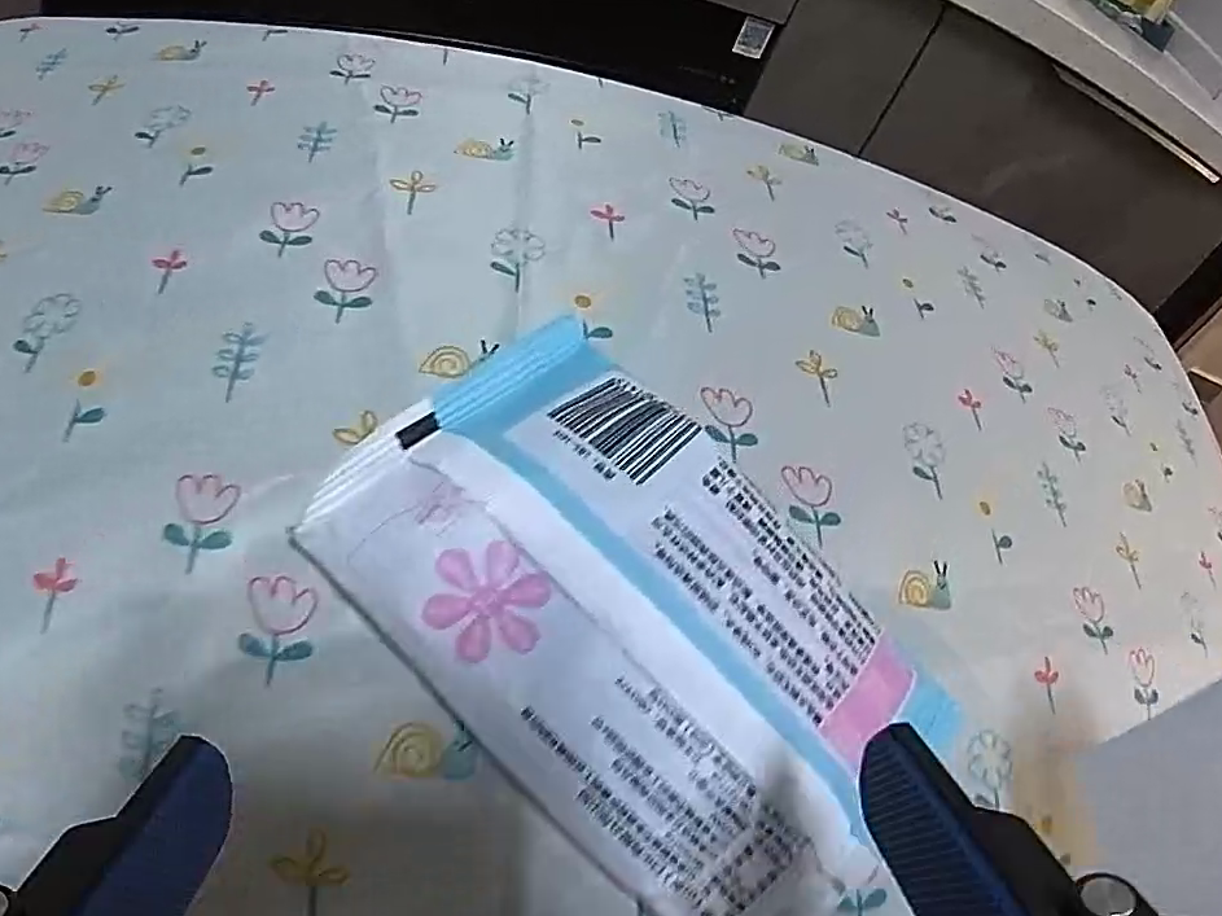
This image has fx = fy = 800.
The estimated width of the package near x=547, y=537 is 7.3 cm.
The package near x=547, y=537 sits 15.2 cm from the camera.
